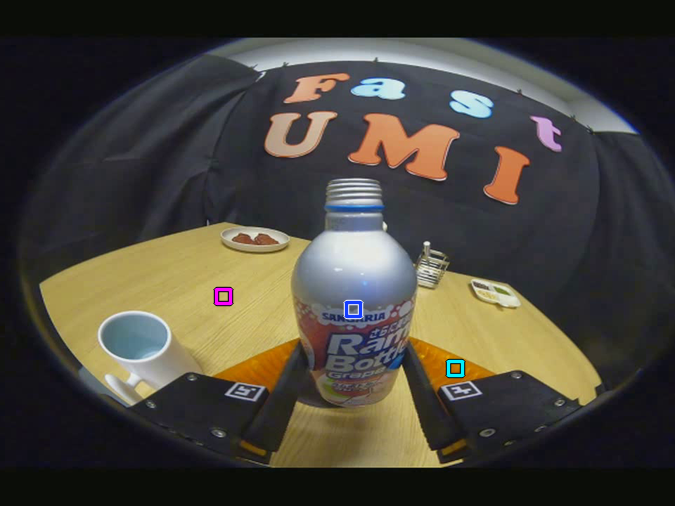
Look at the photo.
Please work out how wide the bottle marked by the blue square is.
Around 60 mm across.
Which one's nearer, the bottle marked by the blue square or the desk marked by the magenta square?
The bottle, by the look of it.
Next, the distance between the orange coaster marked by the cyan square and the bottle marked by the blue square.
Somewhere around 68 mm.
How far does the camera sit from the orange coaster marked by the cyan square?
The camera is 95 mm from the orange coaster marked by the cyan square.
